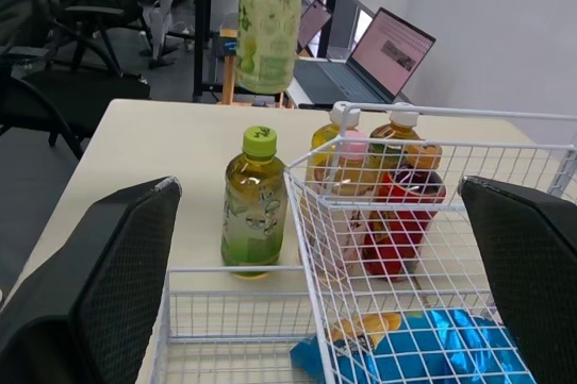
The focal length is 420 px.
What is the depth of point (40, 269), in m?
0.061
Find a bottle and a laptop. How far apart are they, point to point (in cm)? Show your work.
Bottle: pixel (254, 207), depth ≈ 37.1 cm
Laptop: pixel (392, 48), depth ≈ 119.0 cm
Gap in the image plane ≈ 47.1 cm
Depth gap = 119.0 - 37.1 = 81.9 cm
Straight-line distance = √(gap in the image plane² + depth gap²) = √(47.1² + 81.9²) = 94.5 cm
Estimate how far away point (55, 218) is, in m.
0.452
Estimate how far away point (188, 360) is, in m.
0.335
